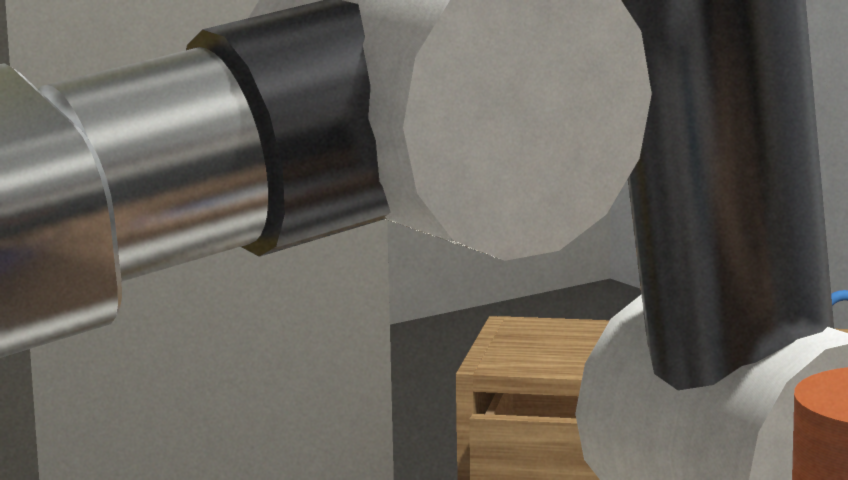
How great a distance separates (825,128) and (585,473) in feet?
8.273

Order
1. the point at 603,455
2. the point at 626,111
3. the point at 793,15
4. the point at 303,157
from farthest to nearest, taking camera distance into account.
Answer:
the point at 603,455 → the point at 793,15 → the point at 626,111 → the point at 303,157

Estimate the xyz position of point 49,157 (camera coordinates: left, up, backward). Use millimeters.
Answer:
(96, 21, -521)

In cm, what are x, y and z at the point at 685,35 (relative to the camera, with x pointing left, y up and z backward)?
(-8.6, 6.7, -66.9)

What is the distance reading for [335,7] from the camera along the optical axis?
58.8 centimetres

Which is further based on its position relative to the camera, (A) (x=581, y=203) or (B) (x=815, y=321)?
(B) (x=815, y=321)

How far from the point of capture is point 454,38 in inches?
22.03

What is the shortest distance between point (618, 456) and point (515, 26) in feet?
0.759

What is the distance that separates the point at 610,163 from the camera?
0.599 metres

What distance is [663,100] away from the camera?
68.2 cm

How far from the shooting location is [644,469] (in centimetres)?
73.8

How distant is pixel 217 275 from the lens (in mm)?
1871

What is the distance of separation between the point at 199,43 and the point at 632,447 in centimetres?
24.5

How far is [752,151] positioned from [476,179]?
0.144 meters

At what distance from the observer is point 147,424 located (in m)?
1.870

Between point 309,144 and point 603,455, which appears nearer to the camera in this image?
point 309,144

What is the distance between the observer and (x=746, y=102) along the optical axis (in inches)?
26.61

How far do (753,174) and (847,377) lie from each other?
368mm

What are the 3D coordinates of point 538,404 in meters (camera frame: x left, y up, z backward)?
(-0.118, -0.170, -2.107)

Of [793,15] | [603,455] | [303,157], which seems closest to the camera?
[303,157]

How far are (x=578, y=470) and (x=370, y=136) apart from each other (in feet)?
4.470

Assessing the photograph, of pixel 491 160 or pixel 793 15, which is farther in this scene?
pixel 793 15

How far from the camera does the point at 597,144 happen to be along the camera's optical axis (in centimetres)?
59.5
